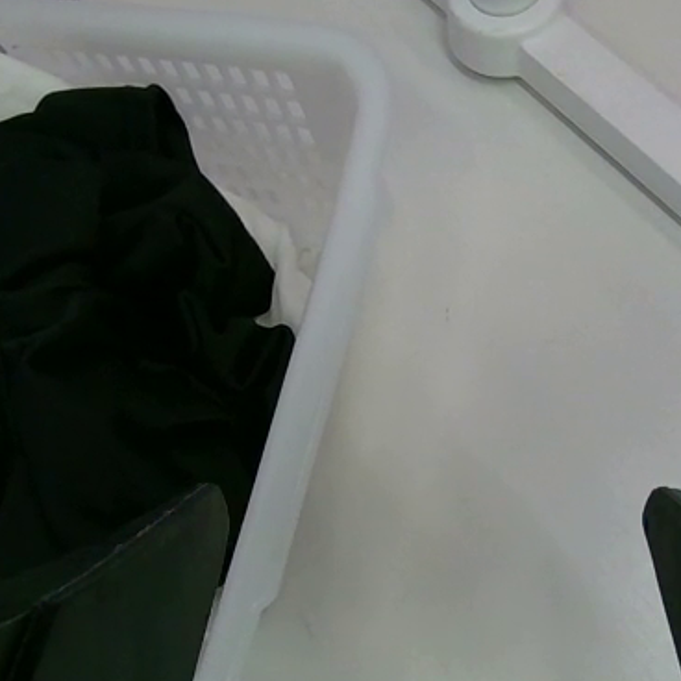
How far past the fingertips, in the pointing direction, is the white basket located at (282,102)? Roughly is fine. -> 8 inches.
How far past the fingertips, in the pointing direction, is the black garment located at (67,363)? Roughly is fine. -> 3 inches.
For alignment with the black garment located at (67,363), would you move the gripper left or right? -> Left.
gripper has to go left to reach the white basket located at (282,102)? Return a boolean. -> True
